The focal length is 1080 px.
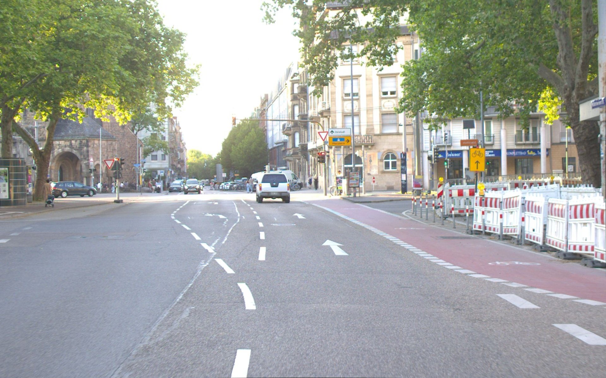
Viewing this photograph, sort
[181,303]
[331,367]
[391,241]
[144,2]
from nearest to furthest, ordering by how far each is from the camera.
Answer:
[331,367] → [181,303] → [391,241] → [144,2]

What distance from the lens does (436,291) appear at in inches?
588

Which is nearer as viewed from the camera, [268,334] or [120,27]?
[268,334]

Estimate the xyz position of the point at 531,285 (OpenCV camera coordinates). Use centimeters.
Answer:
(334, 145, 1569)

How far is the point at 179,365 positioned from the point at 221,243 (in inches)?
614

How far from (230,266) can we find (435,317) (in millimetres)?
6632

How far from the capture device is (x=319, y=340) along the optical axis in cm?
1029

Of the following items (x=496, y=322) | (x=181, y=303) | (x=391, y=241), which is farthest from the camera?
(x=391, y=241)

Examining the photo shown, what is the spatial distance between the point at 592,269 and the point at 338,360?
1050cm

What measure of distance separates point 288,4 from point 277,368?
2995cm

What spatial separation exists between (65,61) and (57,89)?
6.12 feet

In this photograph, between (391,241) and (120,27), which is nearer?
(391,241)

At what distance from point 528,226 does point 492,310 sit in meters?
11.9

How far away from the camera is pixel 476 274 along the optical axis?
687 inches

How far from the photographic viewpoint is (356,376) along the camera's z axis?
27.6 feet

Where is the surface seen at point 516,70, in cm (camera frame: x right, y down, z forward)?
(861, -458, 4324)

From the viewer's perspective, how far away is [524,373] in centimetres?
869

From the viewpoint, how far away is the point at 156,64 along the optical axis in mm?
63592

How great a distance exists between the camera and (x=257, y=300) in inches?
536

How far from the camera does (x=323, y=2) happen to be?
42181 millimetres

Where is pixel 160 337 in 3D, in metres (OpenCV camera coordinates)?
(-1.34, 1.45, 10.34)

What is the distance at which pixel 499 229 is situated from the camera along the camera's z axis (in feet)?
90.5

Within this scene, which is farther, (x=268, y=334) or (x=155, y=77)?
(x=155, y=77)
